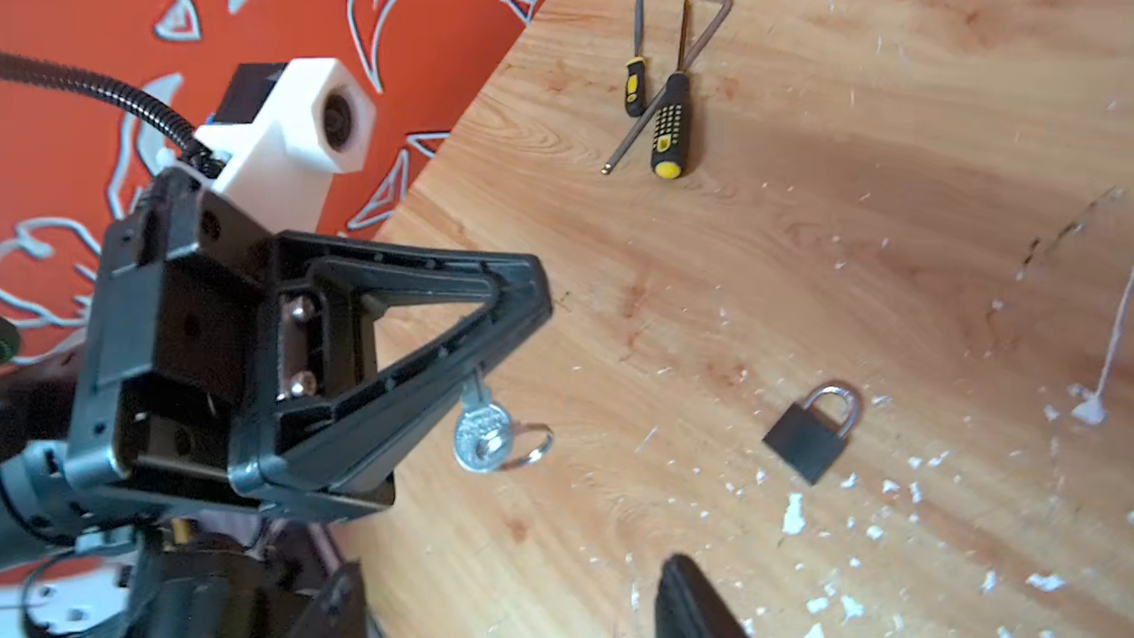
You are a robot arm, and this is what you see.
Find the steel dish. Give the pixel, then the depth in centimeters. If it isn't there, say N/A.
N/A
